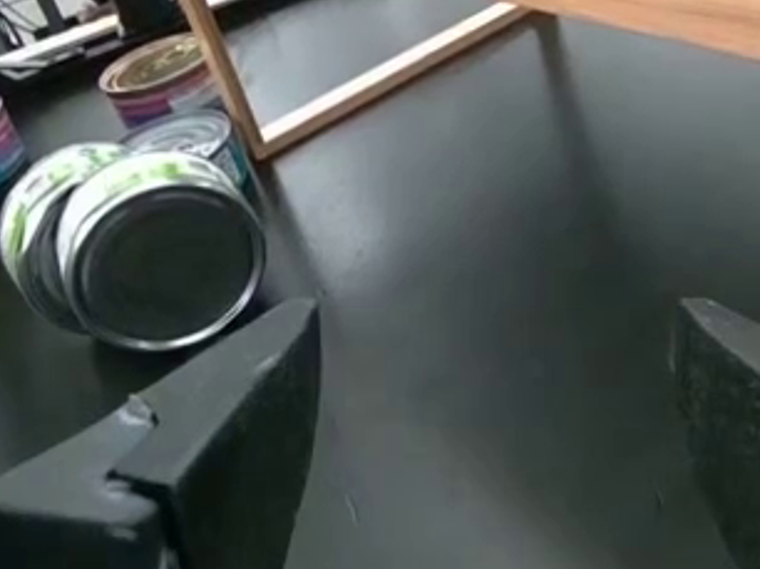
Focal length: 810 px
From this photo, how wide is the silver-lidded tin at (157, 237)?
Approximately 3 in.
